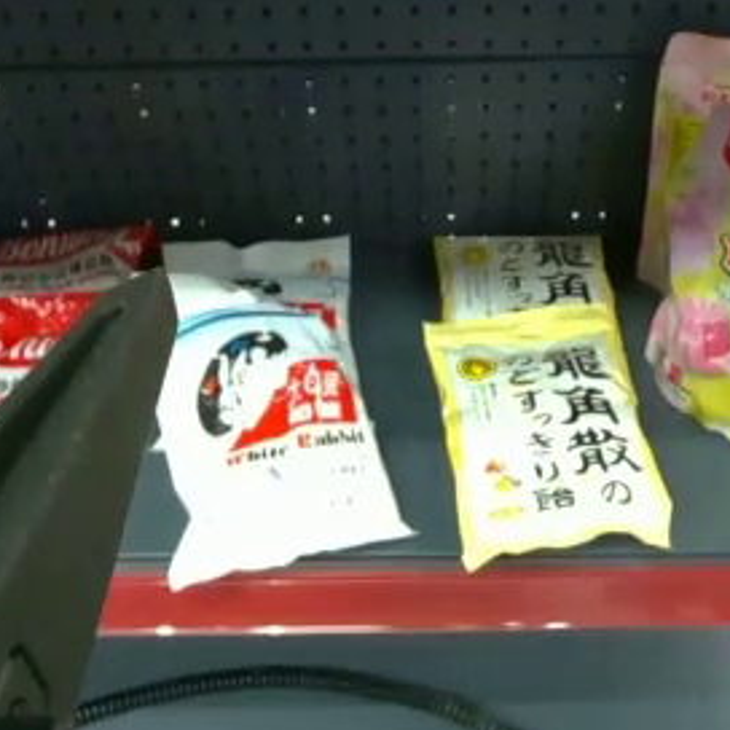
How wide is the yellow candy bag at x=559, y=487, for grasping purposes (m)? 0.116 m
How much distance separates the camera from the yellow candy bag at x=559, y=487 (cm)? 50.0 cm
